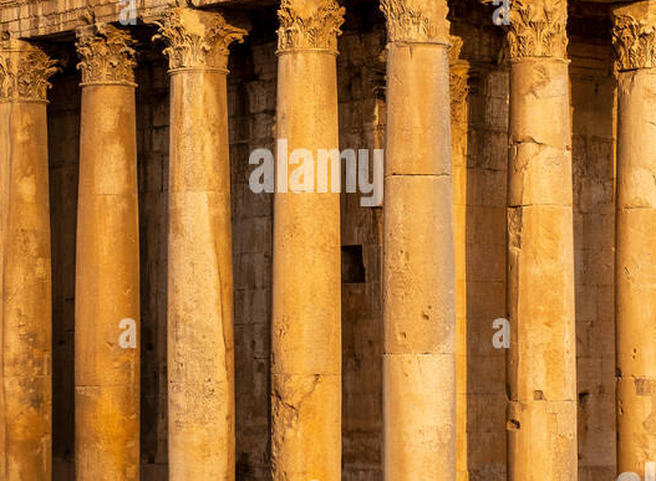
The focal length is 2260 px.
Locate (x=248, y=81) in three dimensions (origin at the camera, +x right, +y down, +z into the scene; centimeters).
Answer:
(-114, -227, 3217)

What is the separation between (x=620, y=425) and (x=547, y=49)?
4976 mm

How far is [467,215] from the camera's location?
30.4m

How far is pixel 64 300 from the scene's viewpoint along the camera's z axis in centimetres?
3536

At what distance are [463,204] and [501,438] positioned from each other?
126 inches

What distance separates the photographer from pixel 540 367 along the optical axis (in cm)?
2715

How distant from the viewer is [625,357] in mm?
28636

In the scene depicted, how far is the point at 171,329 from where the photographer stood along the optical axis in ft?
94.9

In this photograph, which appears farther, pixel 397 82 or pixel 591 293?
pixel 591 293

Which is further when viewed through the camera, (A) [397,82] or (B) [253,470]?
(B) [253,470]

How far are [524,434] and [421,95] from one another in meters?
4.28

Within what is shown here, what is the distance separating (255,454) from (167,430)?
1.47m

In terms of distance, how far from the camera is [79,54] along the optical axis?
31.5 m

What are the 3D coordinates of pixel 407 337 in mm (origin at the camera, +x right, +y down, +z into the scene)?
(920, 1121, 26104)

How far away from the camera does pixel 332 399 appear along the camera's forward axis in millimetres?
27368

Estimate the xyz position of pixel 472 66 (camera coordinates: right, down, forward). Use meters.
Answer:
(1.95, -2.35, 30.44)

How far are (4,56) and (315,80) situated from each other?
6489mm

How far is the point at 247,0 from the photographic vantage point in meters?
28.4

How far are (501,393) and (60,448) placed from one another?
818cm

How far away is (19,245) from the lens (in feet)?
105
